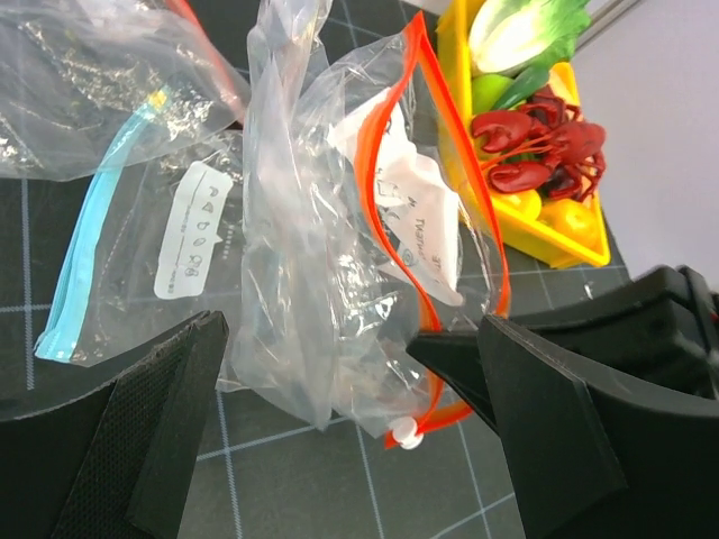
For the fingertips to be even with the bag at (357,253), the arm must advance 5.9 cm.
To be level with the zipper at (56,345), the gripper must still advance 5.1 cm.
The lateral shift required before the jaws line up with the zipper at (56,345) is 17.6 cm left.
